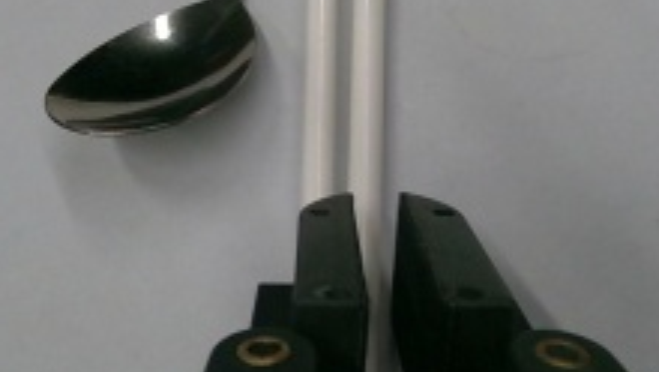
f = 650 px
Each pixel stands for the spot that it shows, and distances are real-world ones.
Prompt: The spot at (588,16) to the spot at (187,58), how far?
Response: about 8.2 cm

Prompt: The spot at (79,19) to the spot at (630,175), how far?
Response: about 12.3 cm

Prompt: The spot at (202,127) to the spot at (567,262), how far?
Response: about 7.5 cm

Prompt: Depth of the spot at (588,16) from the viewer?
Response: about 13.6 cm

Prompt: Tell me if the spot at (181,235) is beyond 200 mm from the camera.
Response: no

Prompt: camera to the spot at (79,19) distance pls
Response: about 15.0 cm

